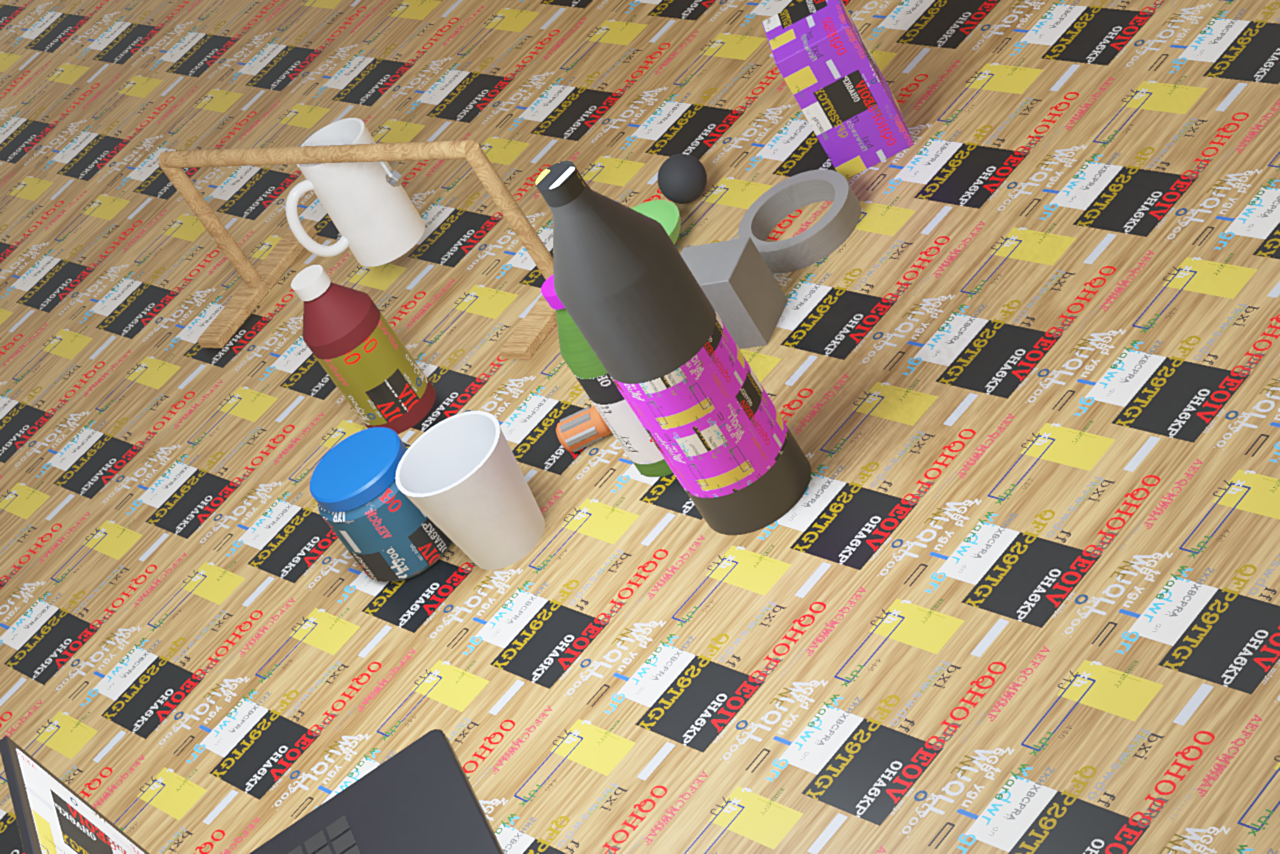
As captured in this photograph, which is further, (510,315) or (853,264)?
(510,315)

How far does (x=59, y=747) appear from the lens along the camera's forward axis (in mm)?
2335

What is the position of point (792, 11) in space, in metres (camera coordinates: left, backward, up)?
(-0.125, -2.370, 0.341)

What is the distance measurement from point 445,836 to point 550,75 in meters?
1.008

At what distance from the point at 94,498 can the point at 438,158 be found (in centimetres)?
48.0

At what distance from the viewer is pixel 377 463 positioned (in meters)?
2.230

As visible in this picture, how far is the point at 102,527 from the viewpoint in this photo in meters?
2.563

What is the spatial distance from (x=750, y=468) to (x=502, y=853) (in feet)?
1.084

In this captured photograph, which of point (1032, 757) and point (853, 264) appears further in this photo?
point (853, 264)

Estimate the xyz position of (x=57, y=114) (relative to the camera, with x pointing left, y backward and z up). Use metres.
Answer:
(0.667, -3.312, 0.358)

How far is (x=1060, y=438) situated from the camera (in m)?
2.006

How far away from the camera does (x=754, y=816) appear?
1874 millimetres

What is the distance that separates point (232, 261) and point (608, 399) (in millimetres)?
679

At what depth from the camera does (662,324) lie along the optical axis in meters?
1.991

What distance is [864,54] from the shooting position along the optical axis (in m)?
2.325

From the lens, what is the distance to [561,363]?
7.852 ft

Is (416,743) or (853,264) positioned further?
(853,264)
